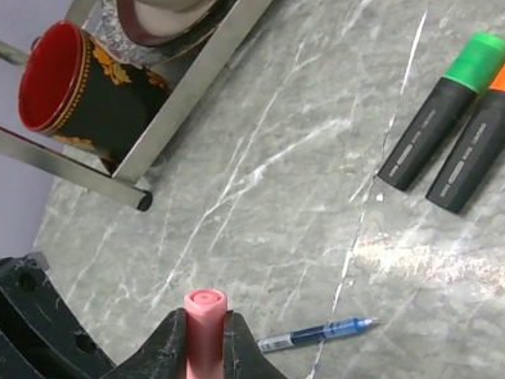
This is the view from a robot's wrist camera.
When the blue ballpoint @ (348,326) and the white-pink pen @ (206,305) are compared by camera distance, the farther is the blue ballpoint.
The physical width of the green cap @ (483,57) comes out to 2.5 centimetres.
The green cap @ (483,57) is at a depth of 30.3 centimetres.
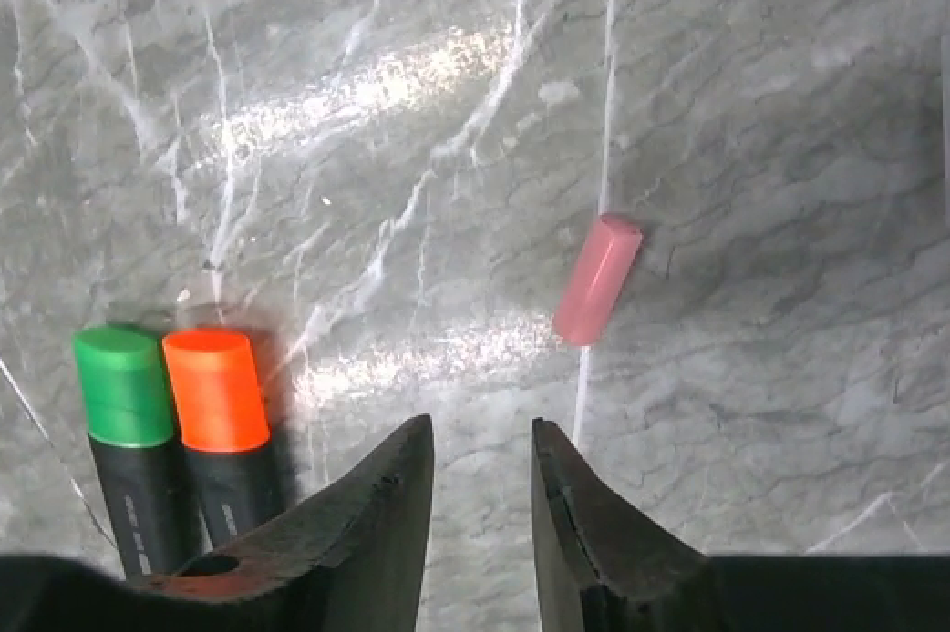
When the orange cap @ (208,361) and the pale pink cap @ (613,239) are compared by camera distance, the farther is the orange cap.
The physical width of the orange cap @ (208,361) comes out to 2.4 centimetres.
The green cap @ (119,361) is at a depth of 20.2 centimetres.
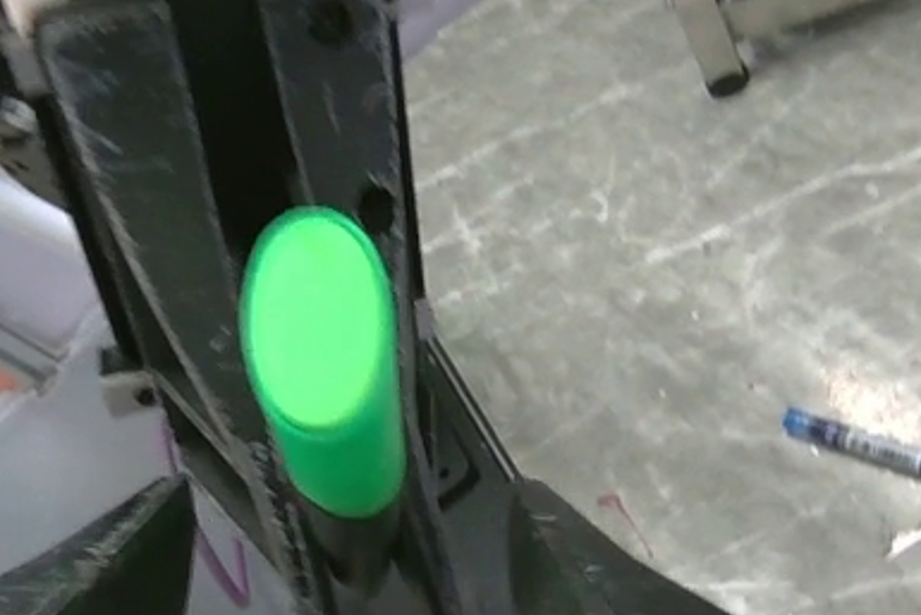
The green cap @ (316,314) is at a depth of 9.9 centimetres.
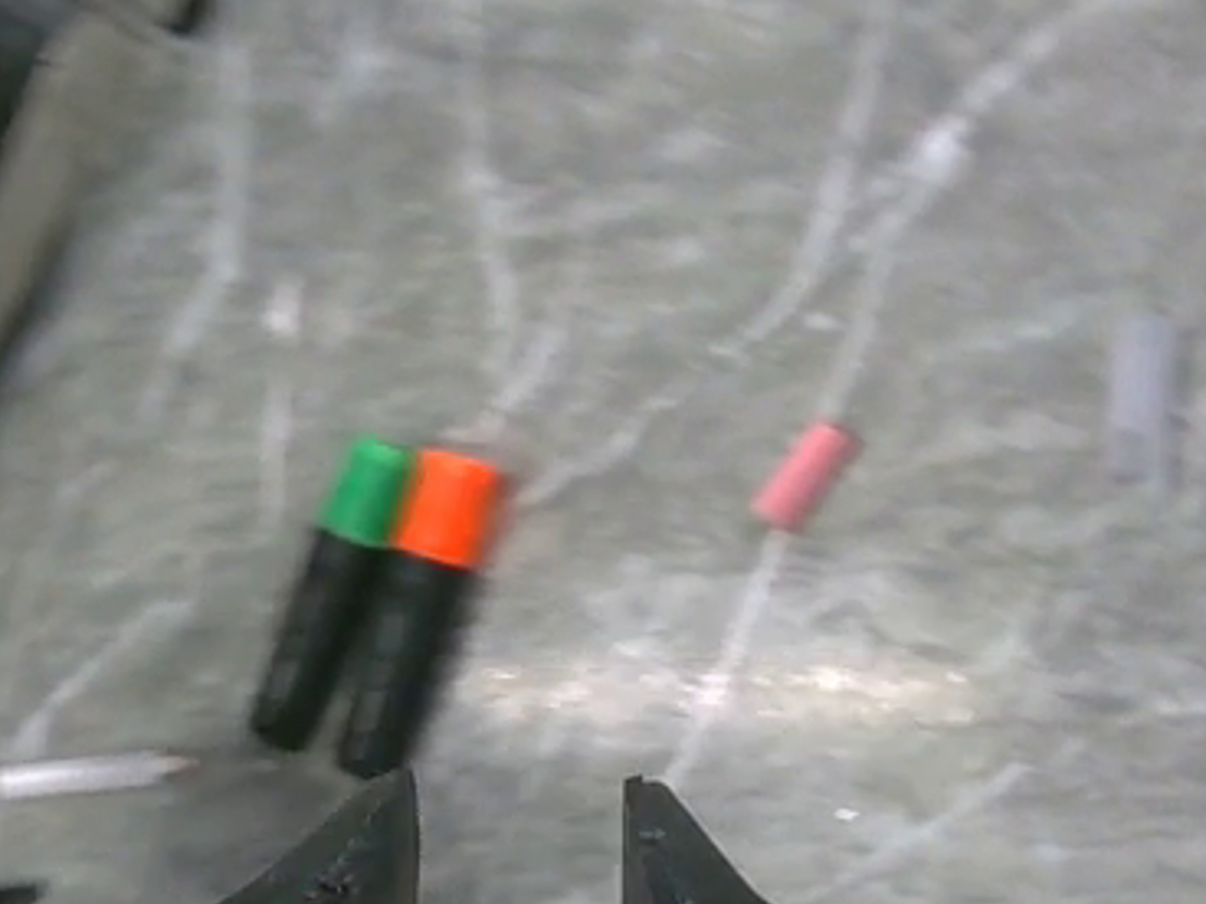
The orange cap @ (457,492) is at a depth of 39.5 centimetres.
